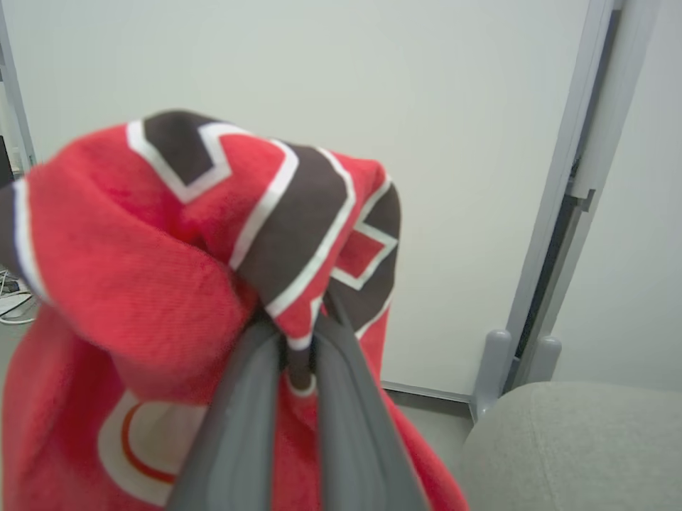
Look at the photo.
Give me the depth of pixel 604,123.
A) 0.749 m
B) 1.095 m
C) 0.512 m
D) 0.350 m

C

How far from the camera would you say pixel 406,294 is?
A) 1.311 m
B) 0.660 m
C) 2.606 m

B

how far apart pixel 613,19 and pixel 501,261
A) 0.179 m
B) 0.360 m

B

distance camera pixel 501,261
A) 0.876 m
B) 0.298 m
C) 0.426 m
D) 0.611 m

D

